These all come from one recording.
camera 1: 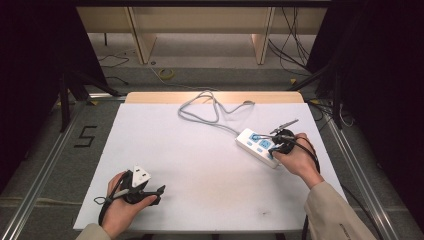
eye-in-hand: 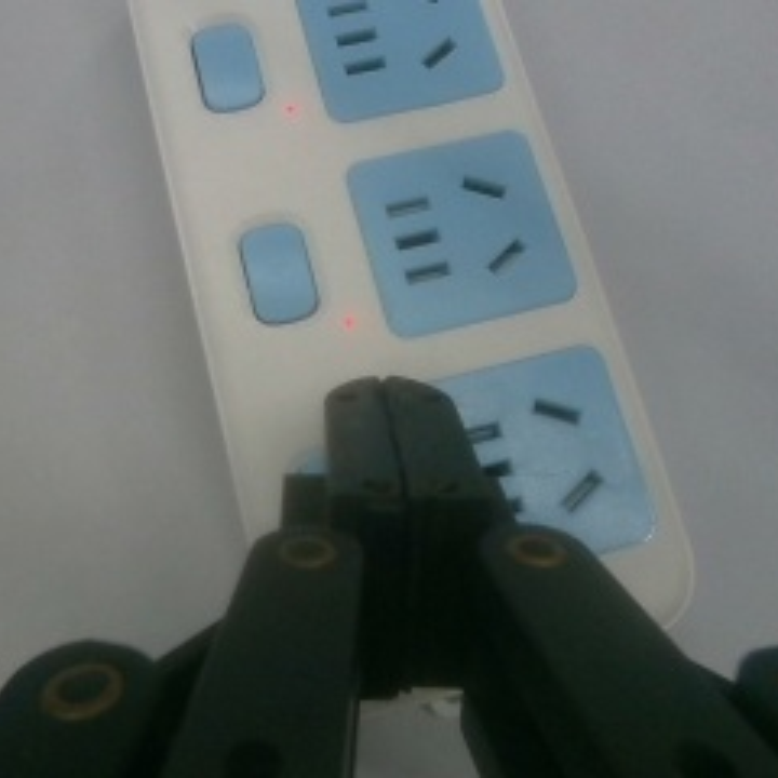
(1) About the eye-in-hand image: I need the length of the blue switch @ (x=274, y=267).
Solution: 1.8cm
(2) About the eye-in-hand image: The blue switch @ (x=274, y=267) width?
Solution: 1.1cm
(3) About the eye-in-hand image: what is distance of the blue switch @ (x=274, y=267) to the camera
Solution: 12.3cm
